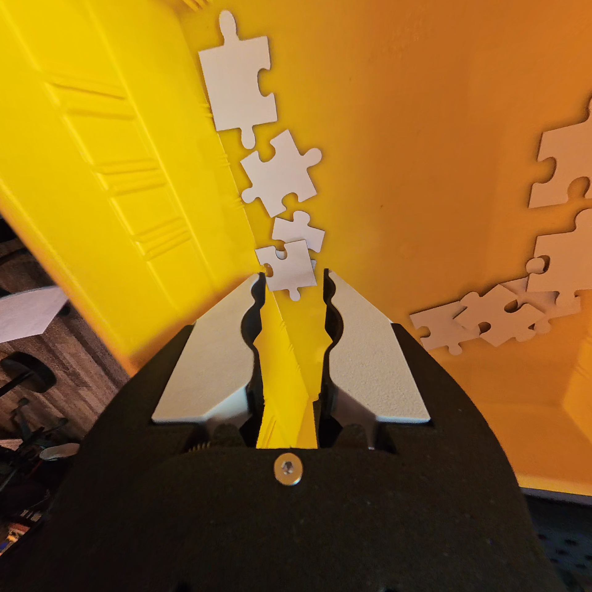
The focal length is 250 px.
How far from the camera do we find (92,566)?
0.039 metres

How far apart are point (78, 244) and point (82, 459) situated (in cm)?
5.8

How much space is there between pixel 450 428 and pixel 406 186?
11.3 centimetres

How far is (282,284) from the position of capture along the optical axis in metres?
0.173

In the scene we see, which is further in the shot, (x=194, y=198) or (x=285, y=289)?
(x=285, y=289)

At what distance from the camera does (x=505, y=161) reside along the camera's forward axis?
114 millimetres

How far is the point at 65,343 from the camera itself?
159.0 centimetres

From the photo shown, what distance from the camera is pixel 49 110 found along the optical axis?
0.227 ft

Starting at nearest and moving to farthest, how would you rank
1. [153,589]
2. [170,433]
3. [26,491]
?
[153,589], [170,433], [26,491]

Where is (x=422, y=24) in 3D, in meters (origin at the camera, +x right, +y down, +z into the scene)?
(0.050, -0.108, 0.098)

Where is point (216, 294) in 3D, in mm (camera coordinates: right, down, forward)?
(-41, -1, 129)

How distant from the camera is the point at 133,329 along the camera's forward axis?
8.9 cm

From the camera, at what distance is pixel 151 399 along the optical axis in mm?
68

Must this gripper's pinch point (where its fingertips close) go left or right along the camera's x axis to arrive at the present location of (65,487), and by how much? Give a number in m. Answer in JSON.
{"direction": "left", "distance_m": 0.047}

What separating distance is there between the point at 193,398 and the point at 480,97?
159 millimetres

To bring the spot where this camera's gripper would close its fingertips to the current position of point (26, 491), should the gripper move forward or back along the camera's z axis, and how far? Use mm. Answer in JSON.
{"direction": "forward", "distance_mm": 1829}

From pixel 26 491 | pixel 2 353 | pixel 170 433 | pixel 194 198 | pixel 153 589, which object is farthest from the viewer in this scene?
pixel 26 491

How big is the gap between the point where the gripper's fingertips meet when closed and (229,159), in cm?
7.4

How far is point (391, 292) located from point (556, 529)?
28.2 cm

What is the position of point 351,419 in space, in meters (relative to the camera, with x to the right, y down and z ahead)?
(0.015, 0.034, 0.069)

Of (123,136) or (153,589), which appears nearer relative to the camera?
(153,589)

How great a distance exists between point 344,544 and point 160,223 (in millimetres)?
112

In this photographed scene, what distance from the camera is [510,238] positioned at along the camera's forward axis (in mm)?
129

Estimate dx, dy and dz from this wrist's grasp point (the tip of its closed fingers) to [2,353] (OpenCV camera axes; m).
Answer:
(-2.165, 0.436, 1.679)

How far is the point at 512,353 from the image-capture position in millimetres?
162

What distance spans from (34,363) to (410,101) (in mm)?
2607

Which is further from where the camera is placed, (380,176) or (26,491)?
(26,491)
